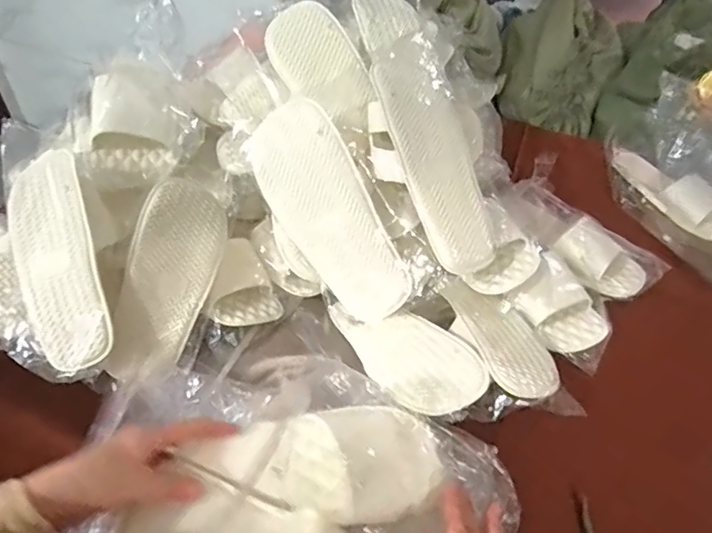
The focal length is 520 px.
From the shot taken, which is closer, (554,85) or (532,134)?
(532,134)

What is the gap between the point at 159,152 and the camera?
668 mm

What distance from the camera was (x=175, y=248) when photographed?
598mm

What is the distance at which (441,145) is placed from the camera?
0.641m

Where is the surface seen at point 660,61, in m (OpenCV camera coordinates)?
(0.978, -0.659, 1.681)

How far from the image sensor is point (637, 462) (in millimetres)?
562

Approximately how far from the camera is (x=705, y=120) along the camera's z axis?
2.637 feet

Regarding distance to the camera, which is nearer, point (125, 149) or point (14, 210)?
point (14, 210)

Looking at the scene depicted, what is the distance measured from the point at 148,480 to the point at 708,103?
0.911 m

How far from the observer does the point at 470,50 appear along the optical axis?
177.5cm

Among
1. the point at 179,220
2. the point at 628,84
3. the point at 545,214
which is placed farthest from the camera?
the point at 628,84

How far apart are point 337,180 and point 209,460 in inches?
13.12

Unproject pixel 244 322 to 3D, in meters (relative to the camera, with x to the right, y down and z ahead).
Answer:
(-0.136, 0.069, 0.638)

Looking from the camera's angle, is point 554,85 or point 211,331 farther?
point 554,85

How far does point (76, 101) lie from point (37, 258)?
234 mm

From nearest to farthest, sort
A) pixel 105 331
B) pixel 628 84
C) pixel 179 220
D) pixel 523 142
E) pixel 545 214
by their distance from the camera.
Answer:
pixel 105 331 < pixel 179 220 < pixel 545 214 < pixel 523 142 < pixel 628 84

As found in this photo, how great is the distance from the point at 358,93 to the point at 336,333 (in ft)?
1.008

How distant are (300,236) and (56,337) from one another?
283 millimetres

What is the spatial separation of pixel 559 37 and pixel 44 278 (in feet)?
6.068

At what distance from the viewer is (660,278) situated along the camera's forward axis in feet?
2.426

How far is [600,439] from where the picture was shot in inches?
22.73

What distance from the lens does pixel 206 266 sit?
61.2 centimetres

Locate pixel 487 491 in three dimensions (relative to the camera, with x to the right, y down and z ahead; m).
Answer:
(0.127, 0.218, 0.507)
